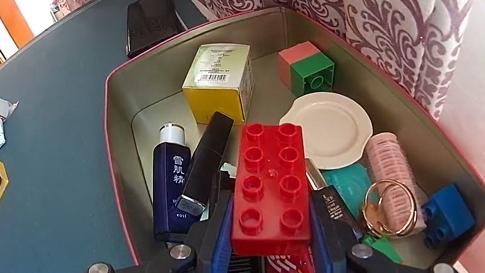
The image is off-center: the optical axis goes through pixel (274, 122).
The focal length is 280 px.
> How is the blue bottle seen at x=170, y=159 positioned relative to the camera? Give its x, y, z in cm, where the axes are x right, y down, z forward.
(-6.9, 2.1, 18.3)
